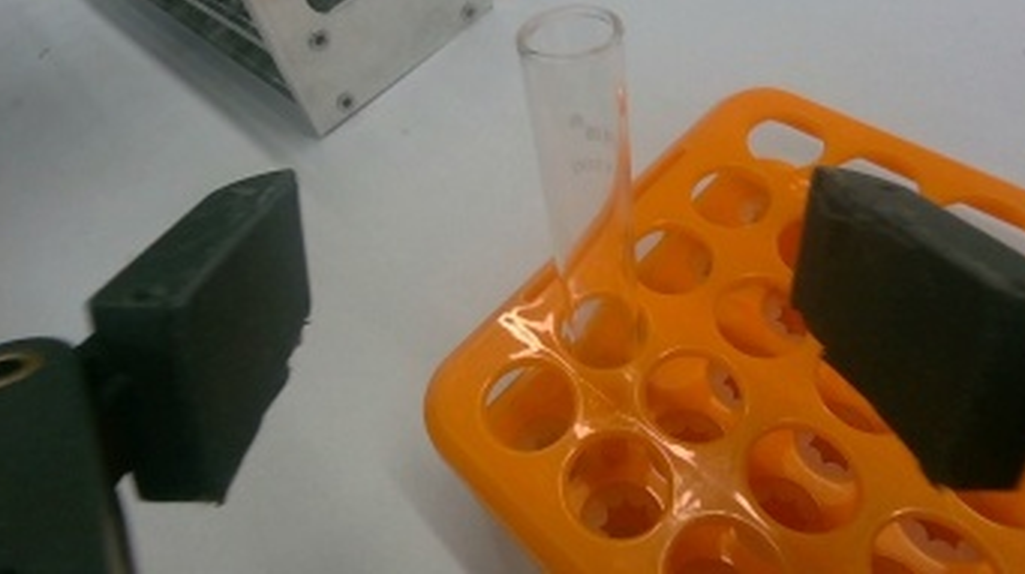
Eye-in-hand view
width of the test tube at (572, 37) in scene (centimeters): 1.4
